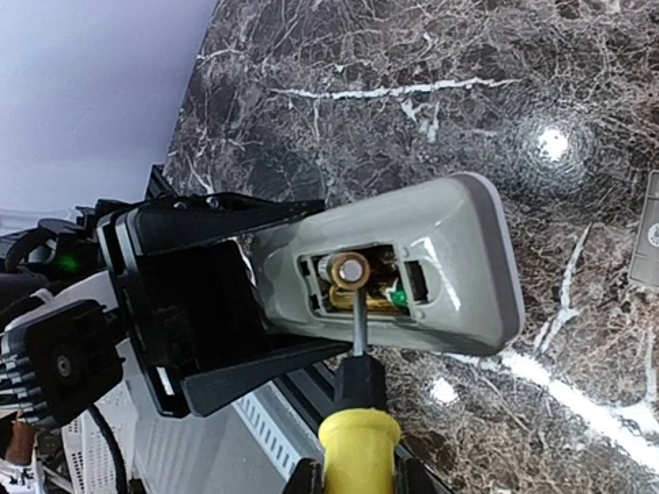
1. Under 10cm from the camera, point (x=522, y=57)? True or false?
False.
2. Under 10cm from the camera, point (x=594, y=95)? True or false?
False.
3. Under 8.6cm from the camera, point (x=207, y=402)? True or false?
False.
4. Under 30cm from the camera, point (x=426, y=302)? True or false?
True.
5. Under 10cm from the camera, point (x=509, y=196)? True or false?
False.
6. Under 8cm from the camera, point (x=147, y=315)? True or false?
False.
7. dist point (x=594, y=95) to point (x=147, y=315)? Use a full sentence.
Measured point to point, point (x=594, y=95) and point (x=147, y=315) are 24.6cm apart.
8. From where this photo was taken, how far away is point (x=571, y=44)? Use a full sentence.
Along the camera's viewing axis, point (x=571, y=44) is 22.1cm out.
